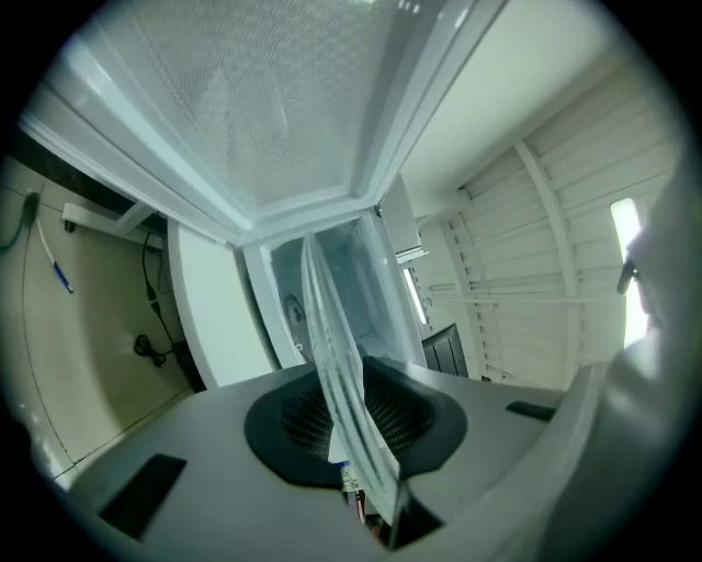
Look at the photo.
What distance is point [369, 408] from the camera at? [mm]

Around 98 mm.

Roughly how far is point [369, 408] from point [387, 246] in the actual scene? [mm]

238 mm or so.

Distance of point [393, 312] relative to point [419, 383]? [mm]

About 218 mm.

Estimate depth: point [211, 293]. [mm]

Around 164 mm.

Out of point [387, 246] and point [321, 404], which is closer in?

point [321, 404]

